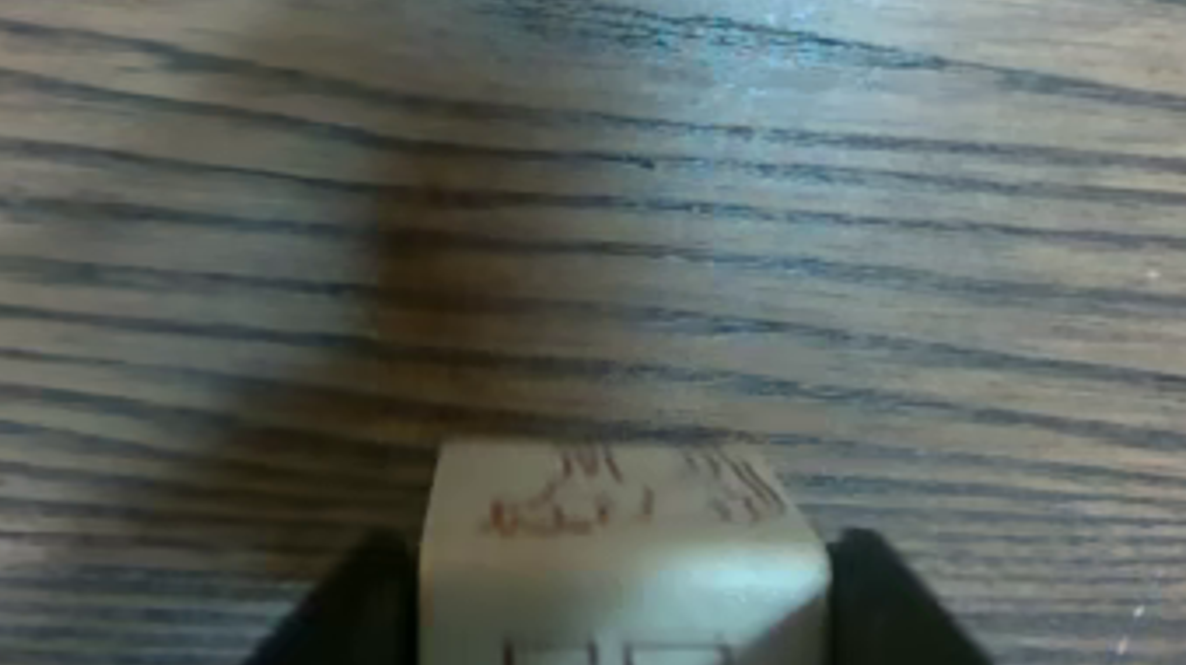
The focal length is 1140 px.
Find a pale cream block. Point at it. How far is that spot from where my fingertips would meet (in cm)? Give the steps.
Where the fingertips would meet: at (593, 597), depth ~ 9.5 cm
Pale cream block: at (620, 558), depth ~ 8.2 cm
Forward = object depth - fingertip depth = 8.2 - 9.5 = -1.3 cm
Right of the fingertips ~ 0.2 cm
Down from the fingertips ~ -0.8 cm
Straight-line distance = sqrt(forward**2 + right**2 + down**2) = sqrt((-1.3)**2 + 0.2**2 + (-0.8)**2) = 1.5 cm
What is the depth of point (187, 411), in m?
0.114
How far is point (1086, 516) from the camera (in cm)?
12.1
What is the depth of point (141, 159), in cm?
11.3
